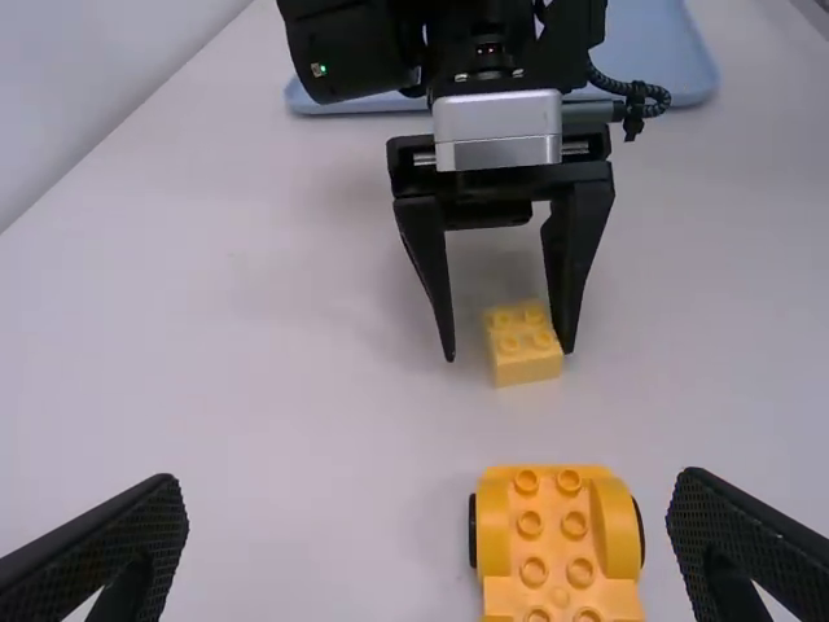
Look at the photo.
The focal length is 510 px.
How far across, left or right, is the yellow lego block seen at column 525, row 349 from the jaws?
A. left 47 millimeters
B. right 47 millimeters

B

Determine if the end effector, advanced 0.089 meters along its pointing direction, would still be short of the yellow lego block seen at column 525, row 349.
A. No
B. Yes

B

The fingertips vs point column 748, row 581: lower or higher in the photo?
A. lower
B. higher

B

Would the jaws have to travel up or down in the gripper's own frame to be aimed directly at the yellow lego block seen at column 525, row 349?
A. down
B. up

A

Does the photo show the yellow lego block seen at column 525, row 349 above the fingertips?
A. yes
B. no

A

